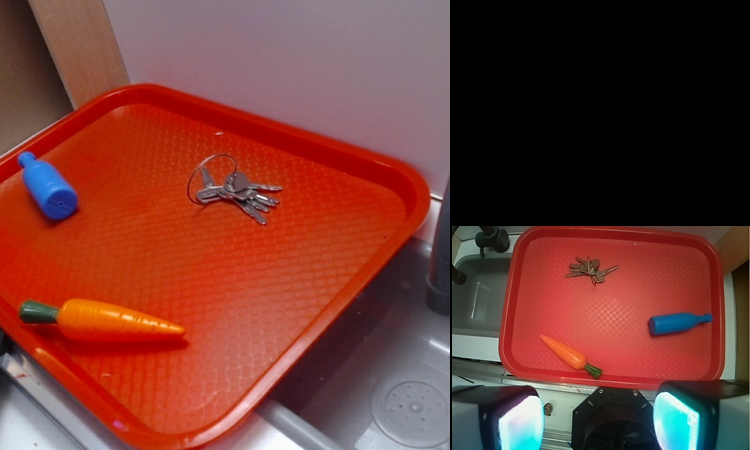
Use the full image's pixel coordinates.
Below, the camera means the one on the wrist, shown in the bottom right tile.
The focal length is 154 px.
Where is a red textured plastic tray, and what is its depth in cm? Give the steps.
Position in the image: (605, 365)
Opposite edges: (505, 297), (723, 315)
Apparent size = √((723 - 505)² + (315 - 297)²) = 219 px
Real size ≈ 41.7 cm
Distance from the camera = focal length · real size / apparent size = 154 · 41.7 / 219 = 29.3 cm
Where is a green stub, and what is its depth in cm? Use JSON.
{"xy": [593, 371], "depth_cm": 27.2}
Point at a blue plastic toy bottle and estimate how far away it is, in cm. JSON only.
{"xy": [678, 323], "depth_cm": 25.7}
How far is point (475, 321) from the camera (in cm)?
31.3
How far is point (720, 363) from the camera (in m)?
0.263
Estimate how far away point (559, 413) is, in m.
0.286
